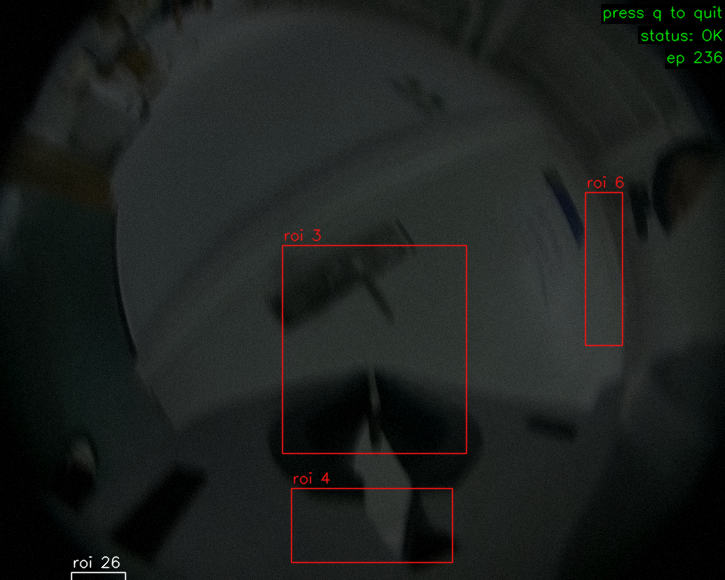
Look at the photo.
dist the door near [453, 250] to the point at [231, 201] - 55.4 centimetres
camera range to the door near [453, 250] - 35.2 centimetres
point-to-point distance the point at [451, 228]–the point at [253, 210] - 46.3 centimetres
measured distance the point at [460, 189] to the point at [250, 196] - 51.4 centimetres
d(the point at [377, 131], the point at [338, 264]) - 36.7 centimetres
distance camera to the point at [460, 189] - 35.5 centimetres
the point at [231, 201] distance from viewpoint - 34.1 centimetres
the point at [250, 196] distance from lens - 34.3 centimetres
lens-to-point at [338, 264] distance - 34.1 centimetres
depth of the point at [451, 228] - 35.3 centimetres
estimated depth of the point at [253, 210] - 34.1 centimetres
